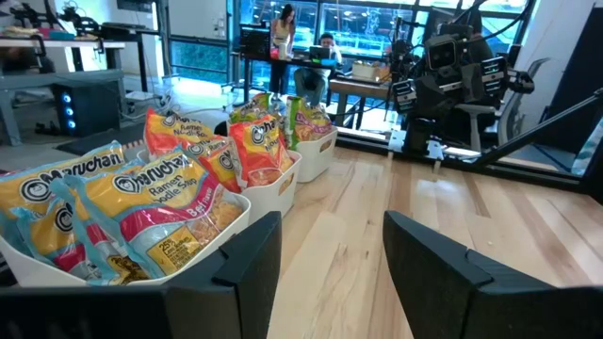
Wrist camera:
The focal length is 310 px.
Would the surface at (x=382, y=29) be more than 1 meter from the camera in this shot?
yes

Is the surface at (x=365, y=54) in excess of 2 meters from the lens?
yes

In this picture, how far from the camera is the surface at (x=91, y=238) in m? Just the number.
0.23

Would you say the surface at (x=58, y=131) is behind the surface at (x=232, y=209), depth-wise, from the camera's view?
yes

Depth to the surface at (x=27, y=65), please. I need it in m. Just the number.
2.26

